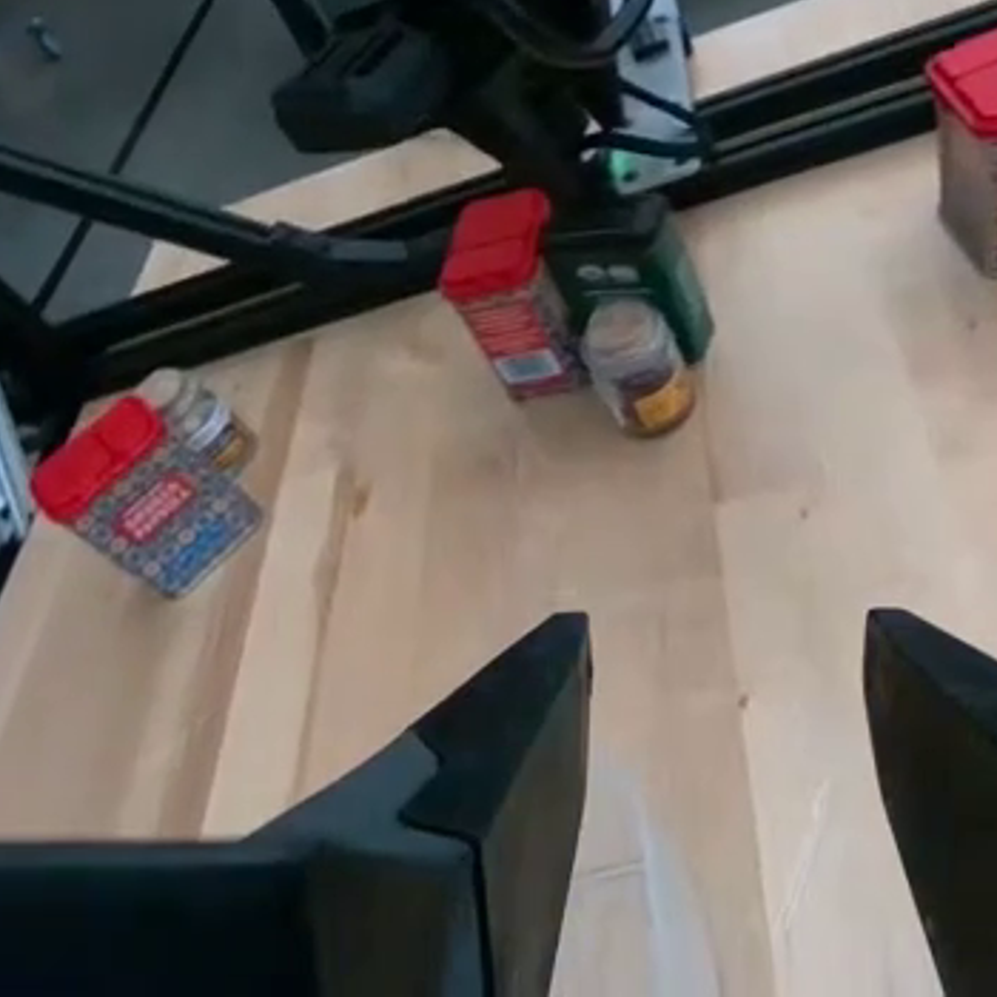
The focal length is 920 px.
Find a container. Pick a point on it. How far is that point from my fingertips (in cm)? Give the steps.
Where the fingertips would meet: at (729, 645), depth ~ 10.9 cm
Container: at (126, 485), depth ~ 42.9 cm
Ahead = object depth - fingertip depth = 42.9 - 10.9 = 32.0 cm
Right of the fingertips ~ -25.1 cm
Down from the fingertips ~ -2.0 cm
Total distance = sqrt(ahead**2 + right**2 + down**2) = sqrt(32.0**2 + (-25.1)**2 + (-2.0)**2) = 40.7 cm
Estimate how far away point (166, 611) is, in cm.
47.2
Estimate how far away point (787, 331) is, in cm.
44.4
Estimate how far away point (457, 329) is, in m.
0.532
